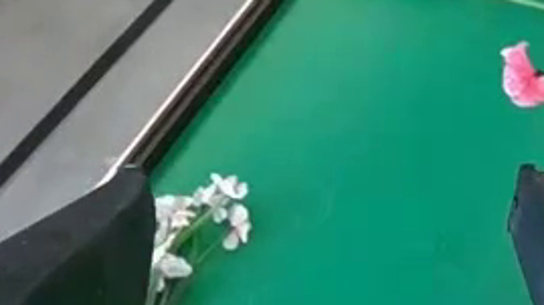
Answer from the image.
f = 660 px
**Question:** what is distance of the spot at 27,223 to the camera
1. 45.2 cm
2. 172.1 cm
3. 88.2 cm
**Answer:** 2

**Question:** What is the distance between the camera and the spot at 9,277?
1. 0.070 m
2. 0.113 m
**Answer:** 1

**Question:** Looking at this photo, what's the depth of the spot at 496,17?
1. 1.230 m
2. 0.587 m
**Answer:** 2

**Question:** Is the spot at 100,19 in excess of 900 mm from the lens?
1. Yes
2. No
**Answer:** 1

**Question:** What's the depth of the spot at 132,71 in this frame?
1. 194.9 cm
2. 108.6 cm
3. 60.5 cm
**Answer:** 1

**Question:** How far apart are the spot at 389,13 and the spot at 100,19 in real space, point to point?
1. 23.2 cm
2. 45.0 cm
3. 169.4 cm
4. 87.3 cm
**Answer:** 3

